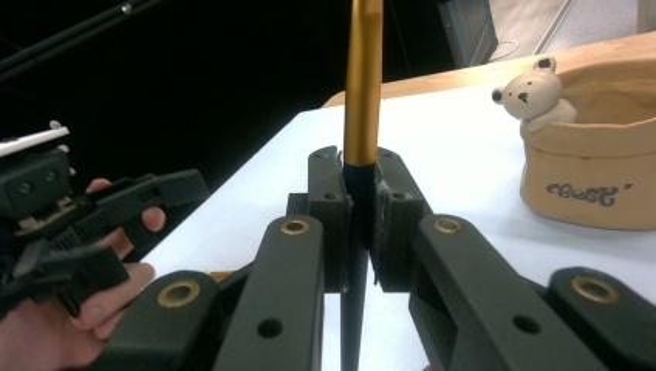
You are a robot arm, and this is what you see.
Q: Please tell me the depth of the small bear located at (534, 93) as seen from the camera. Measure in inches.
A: 6.8
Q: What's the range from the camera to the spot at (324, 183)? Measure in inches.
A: 3.5
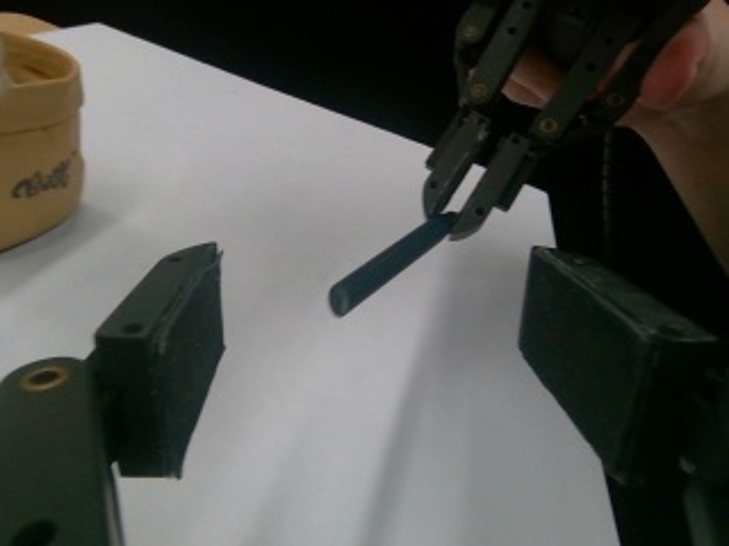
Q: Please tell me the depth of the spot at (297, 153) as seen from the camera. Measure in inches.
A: 15.6
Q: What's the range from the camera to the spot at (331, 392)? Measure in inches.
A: 8.6
